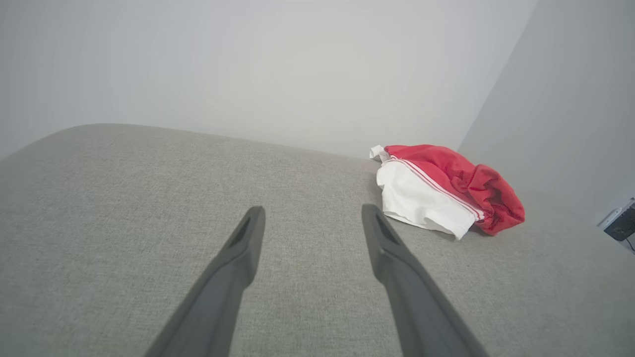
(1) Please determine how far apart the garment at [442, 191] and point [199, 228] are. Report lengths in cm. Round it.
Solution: 30 cm
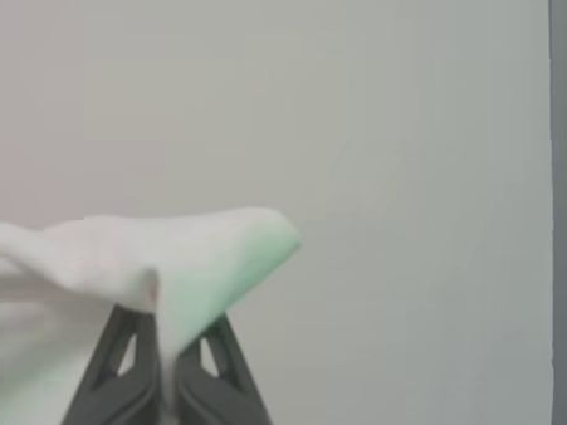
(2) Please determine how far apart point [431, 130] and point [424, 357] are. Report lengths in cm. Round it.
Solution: 12 cm
